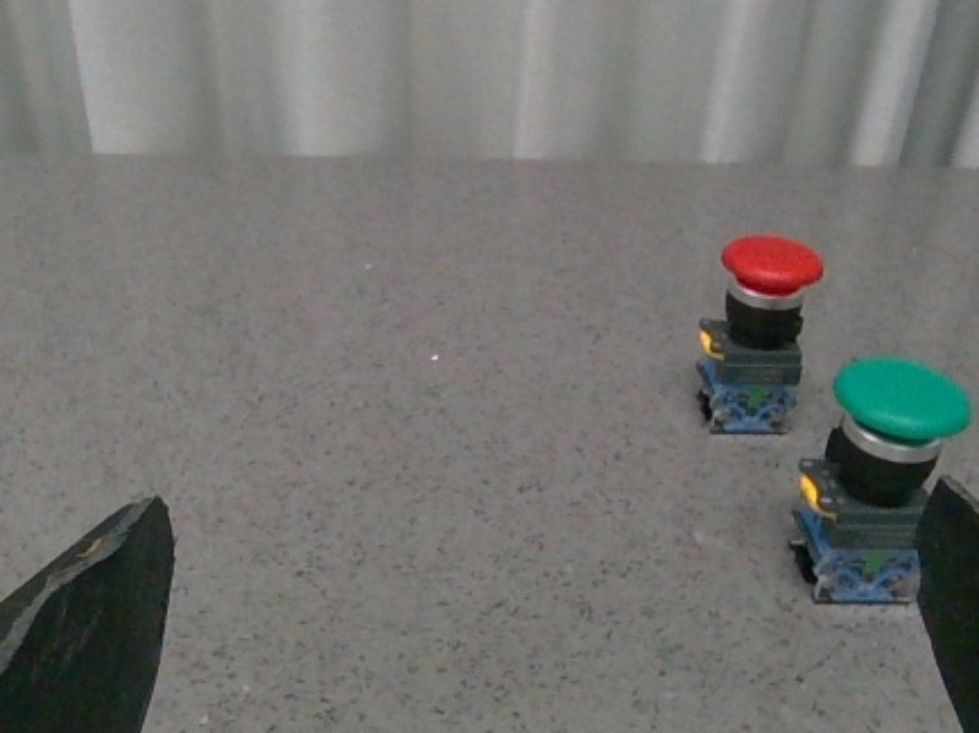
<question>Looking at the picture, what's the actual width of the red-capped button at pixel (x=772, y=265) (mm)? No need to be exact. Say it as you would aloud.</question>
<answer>thirty-six millimetres</answer>
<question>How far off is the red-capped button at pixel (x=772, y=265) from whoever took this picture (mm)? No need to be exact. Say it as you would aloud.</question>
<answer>three hundred forty millimetres</answer>
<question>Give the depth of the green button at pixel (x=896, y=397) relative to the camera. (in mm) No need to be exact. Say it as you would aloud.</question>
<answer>two hundred sixty-three millimetres</answer>
